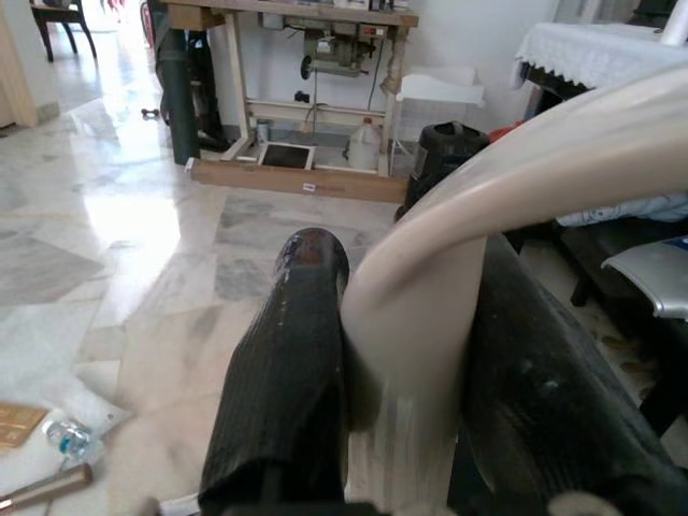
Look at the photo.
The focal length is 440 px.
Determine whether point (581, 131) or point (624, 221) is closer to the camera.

point (581, 131)

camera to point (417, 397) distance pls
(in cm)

6.9

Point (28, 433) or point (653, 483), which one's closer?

point (653, 483)

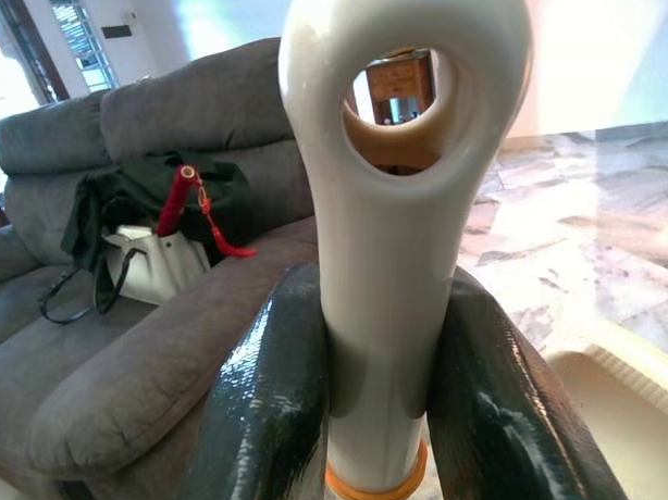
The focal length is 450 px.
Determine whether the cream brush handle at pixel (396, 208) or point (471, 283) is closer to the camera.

cream brush handle at pixel (396, 208)

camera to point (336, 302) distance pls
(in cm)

6.7

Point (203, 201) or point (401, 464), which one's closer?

point (401, 464)

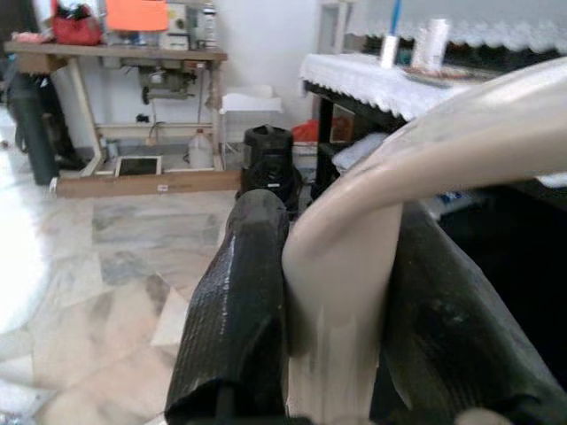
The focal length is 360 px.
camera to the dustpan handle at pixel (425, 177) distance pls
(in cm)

7.6

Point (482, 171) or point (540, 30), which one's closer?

point (482, 171)

